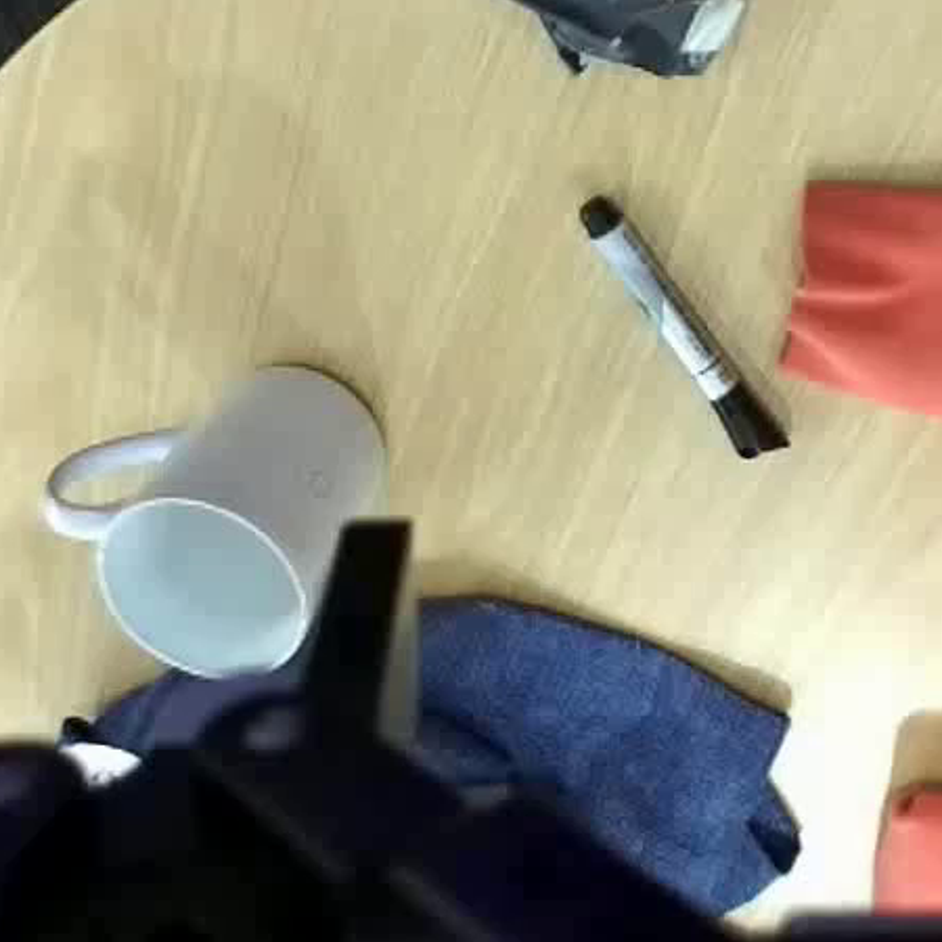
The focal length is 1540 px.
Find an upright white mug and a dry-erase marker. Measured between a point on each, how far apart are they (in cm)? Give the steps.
Upright white mug: at (292, 459), depth ≈ 64.6 cm
Dry-erase marker: at (675, 319), depth ≈ 63.7 cm
Offset across the image ≈ 17.0 cm
Depth offset = 64.6 - 63.7 = 0.9 cm
Distance = √(offset across the image² + depth offset²) = √(17.0² + 0.9²) = 17.0 cm
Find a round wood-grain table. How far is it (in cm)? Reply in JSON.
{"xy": [315, 147], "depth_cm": 64.2}
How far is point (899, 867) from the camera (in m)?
0.75
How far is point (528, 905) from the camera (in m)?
0.09
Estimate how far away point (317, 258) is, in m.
0.67
